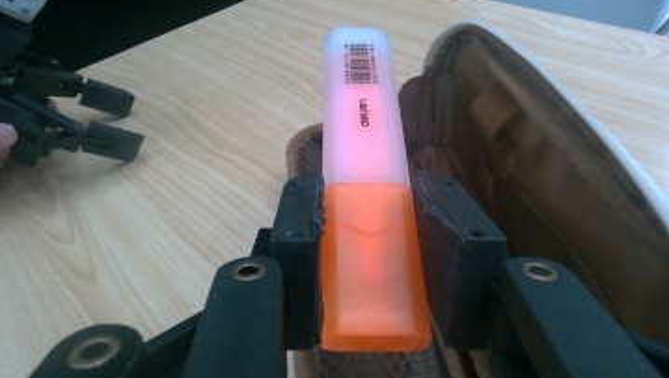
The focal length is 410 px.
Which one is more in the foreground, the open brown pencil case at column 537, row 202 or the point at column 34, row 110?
the open brown pencil case at column 537, row 202
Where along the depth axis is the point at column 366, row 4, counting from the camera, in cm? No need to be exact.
51 cm, roughly.
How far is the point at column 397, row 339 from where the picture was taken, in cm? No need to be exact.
That's 8 cm.
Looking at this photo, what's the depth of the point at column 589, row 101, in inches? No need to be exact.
That's 13 in.
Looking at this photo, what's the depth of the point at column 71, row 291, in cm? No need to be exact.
About 24 cm.
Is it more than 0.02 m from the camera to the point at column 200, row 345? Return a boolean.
True
